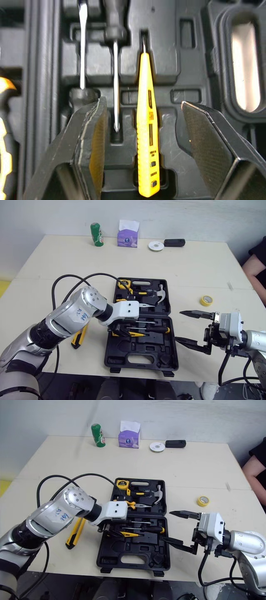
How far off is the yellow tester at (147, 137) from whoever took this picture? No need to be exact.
13 cm
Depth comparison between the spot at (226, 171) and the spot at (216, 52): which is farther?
The spot at (216, 52)
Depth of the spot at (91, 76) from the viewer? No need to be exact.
13 cm
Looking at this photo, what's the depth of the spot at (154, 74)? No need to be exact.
13 cm
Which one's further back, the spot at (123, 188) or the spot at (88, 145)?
The spot at (123, 188)
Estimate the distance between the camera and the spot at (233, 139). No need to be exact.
6 cm
